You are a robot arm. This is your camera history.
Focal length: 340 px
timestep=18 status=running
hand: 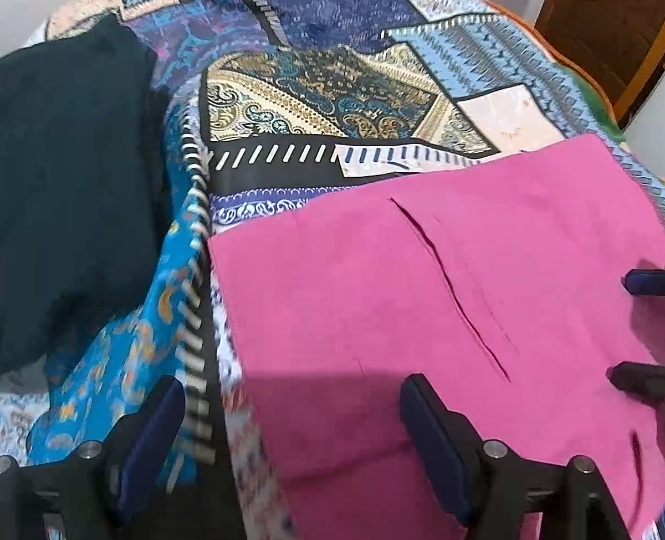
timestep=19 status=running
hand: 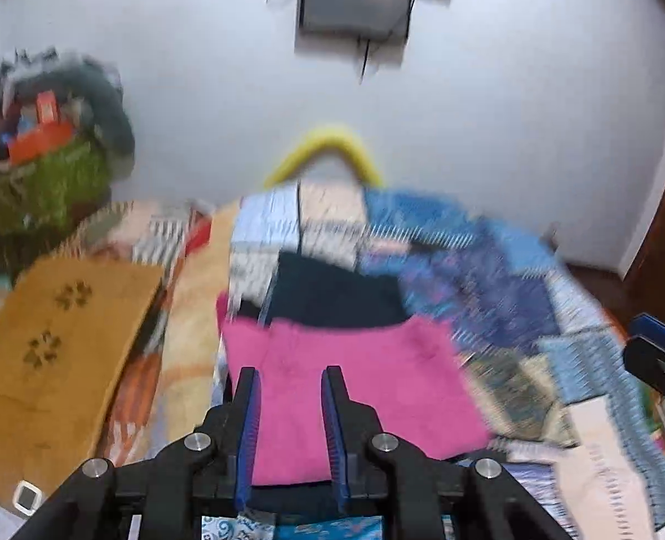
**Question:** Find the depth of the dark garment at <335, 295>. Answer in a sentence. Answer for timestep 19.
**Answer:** The dark garment at <335, 295> sits 42.5 cm from the camera.

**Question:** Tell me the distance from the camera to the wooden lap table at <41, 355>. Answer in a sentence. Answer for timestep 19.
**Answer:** Looking through the camera, the wooden lap table at <41, 355> is about 37.9 cm away.

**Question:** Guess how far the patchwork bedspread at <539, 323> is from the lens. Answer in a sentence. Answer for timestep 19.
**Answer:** The z-distance from the camera to the patchwork bedspread at <539, 323> is 54.7 cm.

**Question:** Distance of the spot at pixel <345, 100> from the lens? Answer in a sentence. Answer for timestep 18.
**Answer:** The spot at pixel <345, 100> sits 23.5 cm from the camera.

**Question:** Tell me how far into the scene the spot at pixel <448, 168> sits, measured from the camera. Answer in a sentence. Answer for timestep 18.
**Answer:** The estimated depth of the spot at pixel <448, 168> from the camera is 23.1 cm.

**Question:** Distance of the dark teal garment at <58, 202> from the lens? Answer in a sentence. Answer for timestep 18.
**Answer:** The dark teal garment at <58, 202> appears at a camera distance of 14.7 cm.

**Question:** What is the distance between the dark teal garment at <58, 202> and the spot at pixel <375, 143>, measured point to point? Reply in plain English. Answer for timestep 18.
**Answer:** Straight-line distance, the dark teal garment at <58, 202> to the spot at pixel <375, 143>: 20.7 cm.

